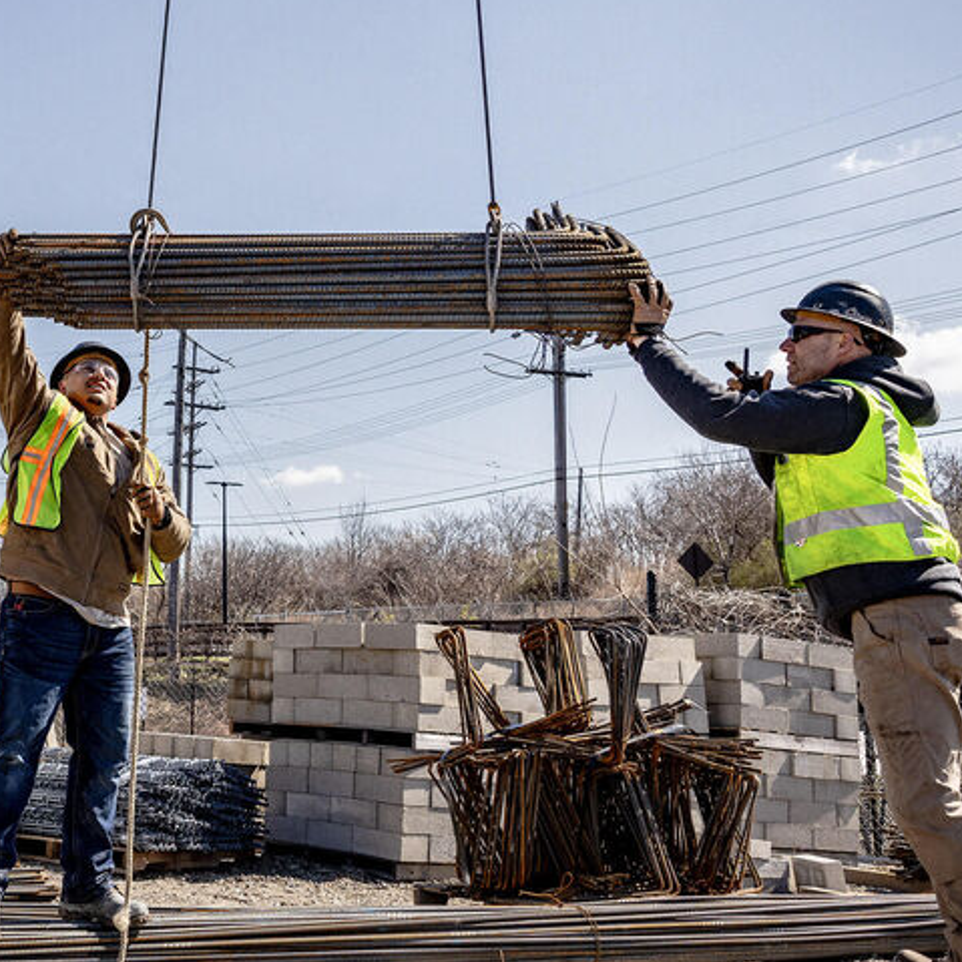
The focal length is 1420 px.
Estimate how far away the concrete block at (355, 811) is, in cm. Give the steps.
Edge pixels: (328, 808), (376, 812)
Actual size: about 29.3 cm
Apparent size = sqrt((376 - 328)^2 + (812 - 808)^2) = 48 px
Depth = focal length * actual size / apparent size = 1420 * 29.3 / 48 = 866.8 cm
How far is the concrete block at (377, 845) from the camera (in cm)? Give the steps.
Edge pixels: (352, 845), (401, 845)
Actual size: about 29.1 cm
Apparent size = 401 - 352 = 49 px
Depth = focal length * actual size / apparent size = 1420 * 29.1 / 49 = 843.3 cm
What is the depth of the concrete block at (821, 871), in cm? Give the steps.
Edge pixels: (790, 873), (845, 873)
Actual size: about 28.8 cm
Apparent size = 845 - 790 = 55 px
Depth = focal length * actual size / apparent size = 1420 * 28.8 / 55 = 743.6 cm
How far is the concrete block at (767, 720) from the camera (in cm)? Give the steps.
Edge pixels: (739, 726), (790, 728)
Actual size: about 33.8 cm
Apparent size = sqrt((790 - 739)^2 + (728 - 726)^2) = 51 px
Depth = focal length * actual size / apparent size = 1420 * 33.8 / 51 = 941.1 cm
